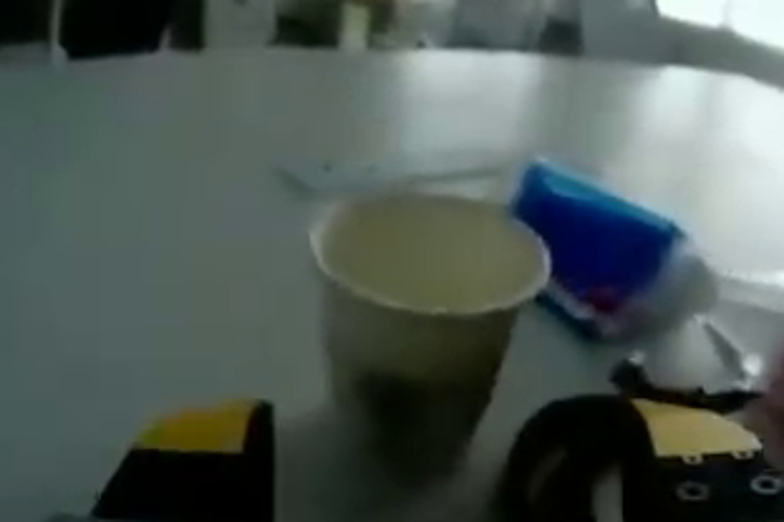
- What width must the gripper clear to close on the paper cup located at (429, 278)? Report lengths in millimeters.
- 54 millimeters
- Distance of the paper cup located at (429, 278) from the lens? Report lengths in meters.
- 0.183 meters
